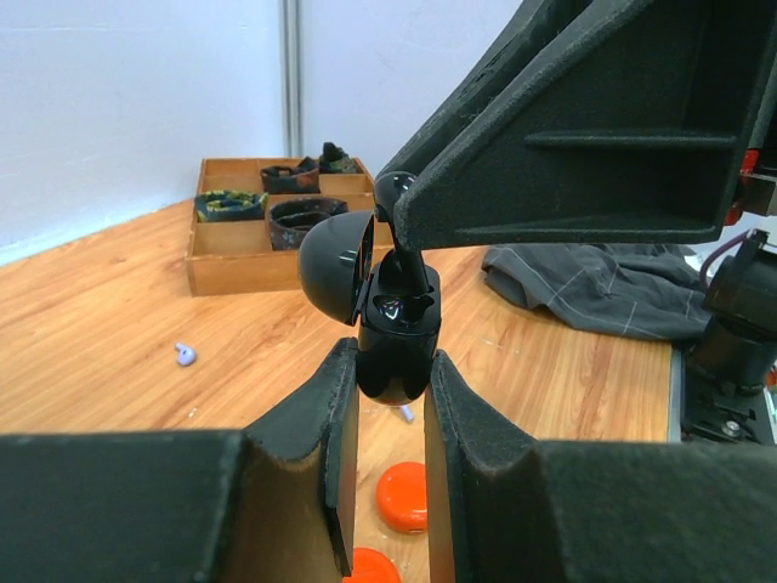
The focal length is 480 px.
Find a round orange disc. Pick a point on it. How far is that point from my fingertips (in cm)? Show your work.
Where the fingertips would meet: pixel (393, 355), depth ≈ 14.9 cm
Round orange disc: pixel (403, 482), depth ≈ 32.3 cm
Forward = object depth − fingertip depth = 32.3 − 14.9 = 17.4 cm
Right of the fingertips ≈ 0.6 cm
Down from the fingertips ≈ 10.9 cm
Total distance = √(forward² + right² + down²) = √(17.4² + 0.6² + 10.9²) = 20.5 cm
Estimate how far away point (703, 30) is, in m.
0.104
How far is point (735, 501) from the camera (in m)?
0.031
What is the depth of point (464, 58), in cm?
74.9
